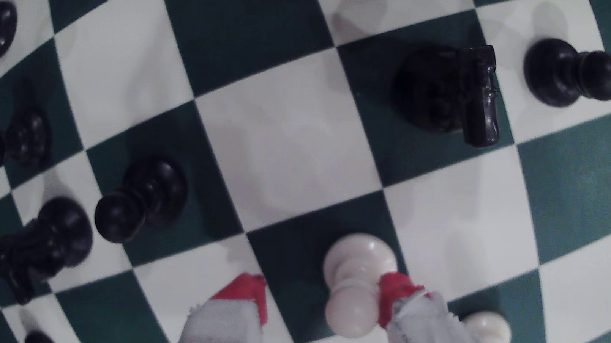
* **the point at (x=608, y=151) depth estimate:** 4.3 in
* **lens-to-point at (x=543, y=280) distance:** 4.7 in
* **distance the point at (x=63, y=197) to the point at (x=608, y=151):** 6.3 in
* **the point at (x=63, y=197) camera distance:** 4.8 in
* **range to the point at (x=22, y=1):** 4.4 in
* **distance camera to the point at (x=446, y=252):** 4.7 in
